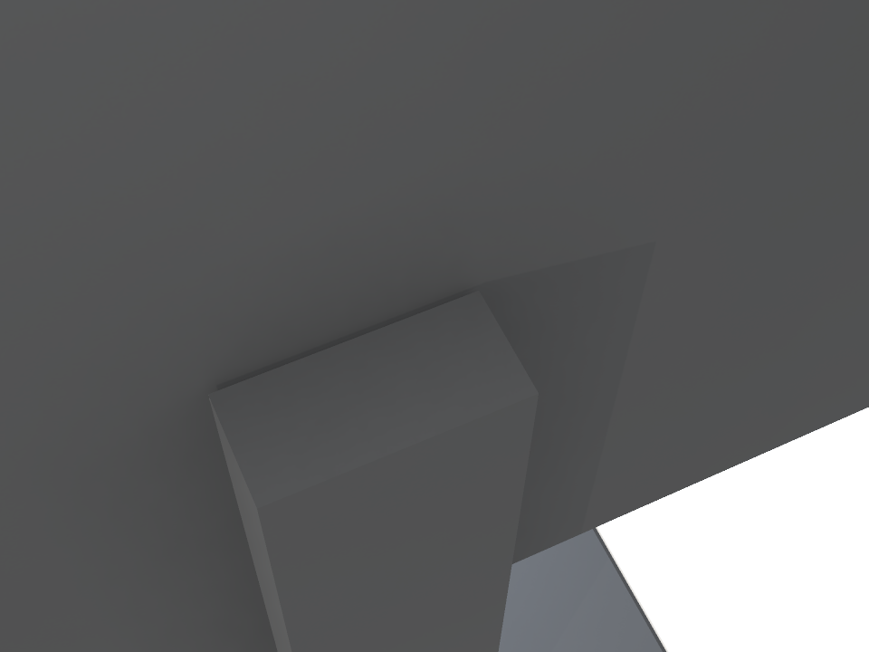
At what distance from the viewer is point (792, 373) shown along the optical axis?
370mm

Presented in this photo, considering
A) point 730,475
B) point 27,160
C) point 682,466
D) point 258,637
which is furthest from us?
point 730,475

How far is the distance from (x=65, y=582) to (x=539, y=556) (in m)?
0.265

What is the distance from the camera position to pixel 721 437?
387 millimetres

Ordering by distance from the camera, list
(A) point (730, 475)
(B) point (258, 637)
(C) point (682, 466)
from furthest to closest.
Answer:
(A) point (730, 475)
(C) point (682, 466)
(B) point (258, 637)

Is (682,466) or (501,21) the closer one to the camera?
(501,21)

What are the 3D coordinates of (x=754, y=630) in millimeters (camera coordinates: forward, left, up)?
(509, -123, -117)

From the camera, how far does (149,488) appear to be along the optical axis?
263 mm

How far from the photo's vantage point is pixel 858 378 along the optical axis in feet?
1.306

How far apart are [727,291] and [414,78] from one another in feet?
0.436

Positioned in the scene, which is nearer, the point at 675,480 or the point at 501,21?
the point at 501,21

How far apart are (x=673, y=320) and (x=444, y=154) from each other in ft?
0.354

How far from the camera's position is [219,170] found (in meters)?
0.197

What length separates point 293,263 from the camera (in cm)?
22.4

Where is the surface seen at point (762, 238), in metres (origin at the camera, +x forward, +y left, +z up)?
(0.294, -0.073, 0.019)

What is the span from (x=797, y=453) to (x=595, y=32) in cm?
37.7

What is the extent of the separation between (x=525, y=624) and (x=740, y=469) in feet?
0.380

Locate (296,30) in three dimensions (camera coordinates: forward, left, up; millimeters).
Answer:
(181, 19, 40)

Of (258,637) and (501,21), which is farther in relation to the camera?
(258,637)

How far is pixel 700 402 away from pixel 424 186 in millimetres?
159

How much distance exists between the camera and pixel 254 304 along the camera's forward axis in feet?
0.750

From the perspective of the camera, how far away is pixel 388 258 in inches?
9.26

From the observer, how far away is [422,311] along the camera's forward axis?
255 millimetres
